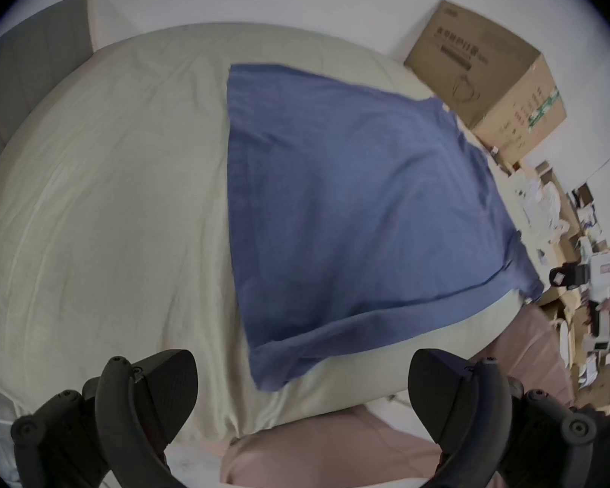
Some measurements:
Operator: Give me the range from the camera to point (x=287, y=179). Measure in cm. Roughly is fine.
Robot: About 20 centimeters from the camera.
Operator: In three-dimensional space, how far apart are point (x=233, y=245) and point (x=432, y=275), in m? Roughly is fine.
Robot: Best guess: 0.21 meters.
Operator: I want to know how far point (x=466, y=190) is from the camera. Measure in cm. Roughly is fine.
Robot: Roughly 33 centimeters from the viewpoint.
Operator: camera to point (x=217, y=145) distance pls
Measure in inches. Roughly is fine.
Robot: I'd estimate 8 inches.
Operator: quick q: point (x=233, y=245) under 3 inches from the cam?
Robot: Nope.
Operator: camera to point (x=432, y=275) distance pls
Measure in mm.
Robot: It's roughly 214 millimeters from the lens.
